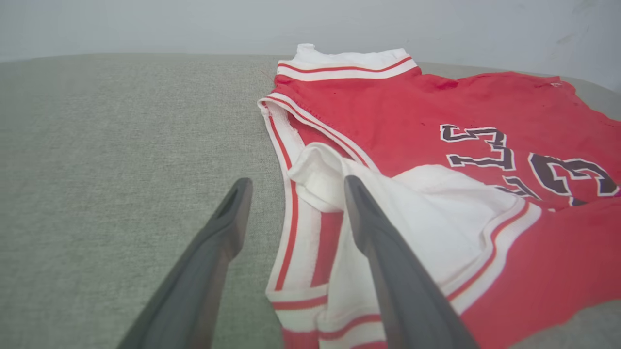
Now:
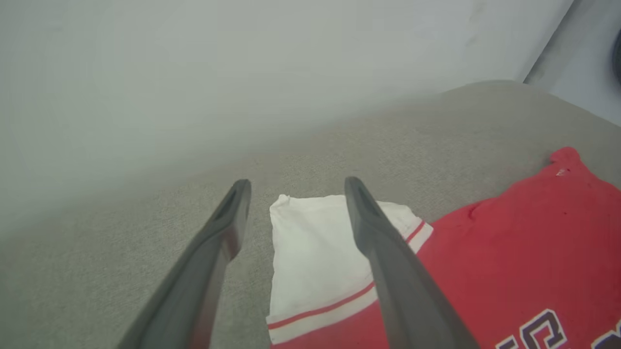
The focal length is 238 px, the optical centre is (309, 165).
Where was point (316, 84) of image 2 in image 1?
[397, 19]
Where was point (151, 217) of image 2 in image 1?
[224, 60]
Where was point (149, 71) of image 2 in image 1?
out of view
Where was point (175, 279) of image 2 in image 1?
on the gripper
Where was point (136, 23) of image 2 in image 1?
out of view
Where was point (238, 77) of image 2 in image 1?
out of view
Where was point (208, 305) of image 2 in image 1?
on the gripper
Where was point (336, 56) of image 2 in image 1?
out of view
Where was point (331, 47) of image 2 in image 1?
out of view
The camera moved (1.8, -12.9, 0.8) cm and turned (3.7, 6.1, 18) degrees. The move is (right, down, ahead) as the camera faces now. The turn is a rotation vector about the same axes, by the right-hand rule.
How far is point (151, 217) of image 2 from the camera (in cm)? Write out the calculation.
In image 1: (224, 60)
Lens distortion: small
Corrected for the turn = (224, 60) rotated by (-3.7, -6.1, -18) degrees = (170, 109)
Disparity in y = 109 - 217 = -108 px
Pixels from centre = 109 - 165 = -56 px
Depth = (focal length × move down - pixels from centre × move ahead) / disparity = (238 × (-12.9) - (-56) × 0.8) / (-108) = (-3070.2 - (-44.8)) / (-108) = -3025.4 / (-108) = 28.0 cm
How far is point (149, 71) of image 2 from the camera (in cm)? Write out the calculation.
In image 1: out of view, so can't triangulate
Depth by eye ≈ 35.5 cm
